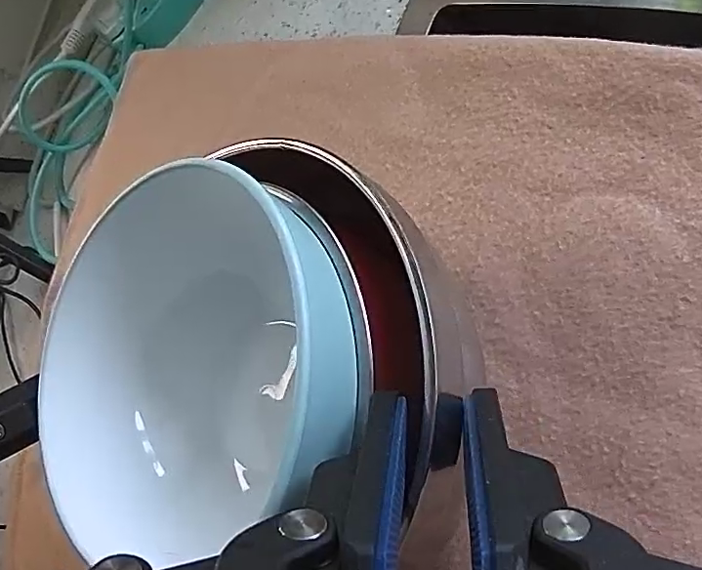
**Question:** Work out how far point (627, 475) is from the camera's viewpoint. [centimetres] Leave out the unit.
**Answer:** 15.0

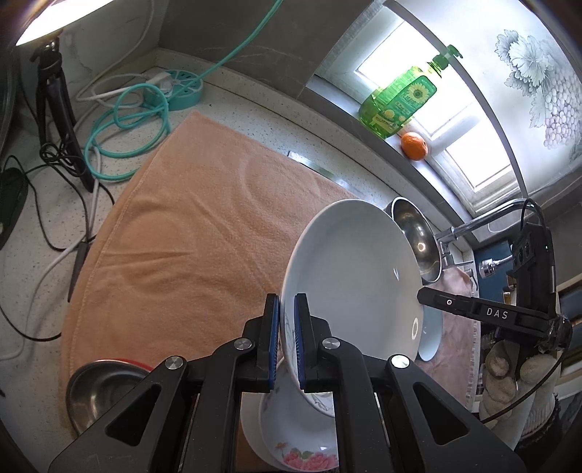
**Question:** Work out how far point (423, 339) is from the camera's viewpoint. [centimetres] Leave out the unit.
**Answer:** 28.7

